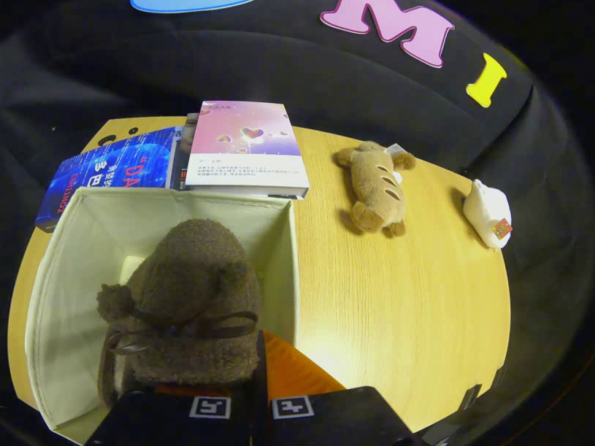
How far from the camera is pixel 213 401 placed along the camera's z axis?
5.4 cm

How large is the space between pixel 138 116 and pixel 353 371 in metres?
0.851

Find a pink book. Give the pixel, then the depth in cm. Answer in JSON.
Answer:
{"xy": [246, 147], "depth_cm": 32.9}

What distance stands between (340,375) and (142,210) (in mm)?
359

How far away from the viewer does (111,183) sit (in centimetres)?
28.8

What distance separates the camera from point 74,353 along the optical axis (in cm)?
11.0

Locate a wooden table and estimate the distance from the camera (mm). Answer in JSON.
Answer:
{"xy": [407, 295], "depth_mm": 378}

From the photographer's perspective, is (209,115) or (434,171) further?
(434,171)

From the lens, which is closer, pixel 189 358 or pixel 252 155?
pixel 189 358

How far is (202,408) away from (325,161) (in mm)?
514

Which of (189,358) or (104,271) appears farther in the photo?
(104,271)

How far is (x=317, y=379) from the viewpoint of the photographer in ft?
0.268

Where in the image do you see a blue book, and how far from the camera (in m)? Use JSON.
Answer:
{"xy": [108, 172], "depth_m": 0.303}

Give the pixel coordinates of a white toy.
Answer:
(488, 212)

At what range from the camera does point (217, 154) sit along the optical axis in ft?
1.008

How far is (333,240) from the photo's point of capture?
400 mm

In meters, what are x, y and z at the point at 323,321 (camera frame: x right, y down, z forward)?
(0.044, 0.163, 0.323)

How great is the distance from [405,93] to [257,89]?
400 millimetres

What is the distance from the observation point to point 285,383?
0.253 ft

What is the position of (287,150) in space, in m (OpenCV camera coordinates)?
(-0.012, -0.126, 0.347)

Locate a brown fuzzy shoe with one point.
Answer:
[195,289]

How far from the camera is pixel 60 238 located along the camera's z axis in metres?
0.127

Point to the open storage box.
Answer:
(71,260)
